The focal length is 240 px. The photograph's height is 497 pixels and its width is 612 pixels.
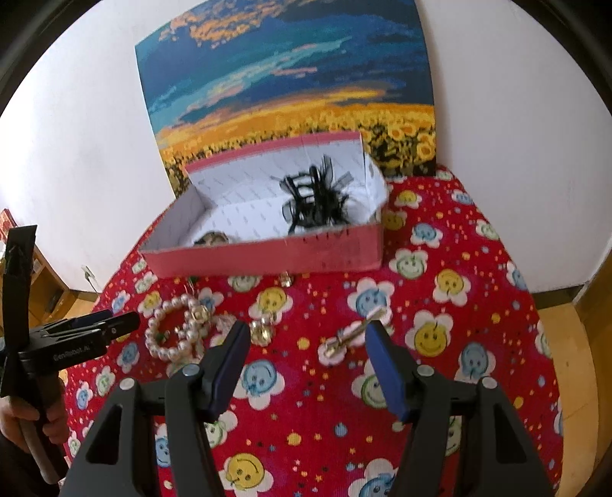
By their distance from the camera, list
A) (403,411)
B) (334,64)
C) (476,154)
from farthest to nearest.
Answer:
(476,154)
(334,64)
(403,411)

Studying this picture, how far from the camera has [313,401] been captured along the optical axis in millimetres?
141

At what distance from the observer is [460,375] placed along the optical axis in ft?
0.415

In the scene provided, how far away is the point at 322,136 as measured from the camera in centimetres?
27.0

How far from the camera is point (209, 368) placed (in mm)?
76

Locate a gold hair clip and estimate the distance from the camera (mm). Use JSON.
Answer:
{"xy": [352, 337], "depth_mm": 165}

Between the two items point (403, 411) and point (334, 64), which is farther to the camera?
point (334, 64)

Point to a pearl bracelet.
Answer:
[172,333]

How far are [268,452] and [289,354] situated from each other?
7.8 centimetres

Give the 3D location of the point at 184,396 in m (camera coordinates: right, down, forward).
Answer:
(-0.038, 0.042, 0.058)

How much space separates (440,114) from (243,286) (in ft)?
1.345

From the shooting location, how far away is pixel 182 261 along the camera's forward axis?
0.235 m

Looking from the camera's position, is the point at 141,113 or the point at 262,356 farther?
the point at 141,113

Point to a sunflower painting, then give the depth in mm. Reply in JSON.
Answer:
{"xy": [291, 96], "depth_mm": 287}

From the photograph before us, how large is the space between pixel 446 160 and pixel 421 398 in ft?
1.418

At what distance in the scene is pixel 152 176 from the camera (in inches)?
17.99

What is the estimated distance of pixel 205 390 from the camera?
0.067m

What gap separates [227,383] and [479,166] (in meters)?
0.504

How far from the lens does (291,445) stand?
0.120m

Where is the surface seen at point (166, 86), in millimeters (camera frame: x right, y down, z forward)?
(-255, -327, 276)
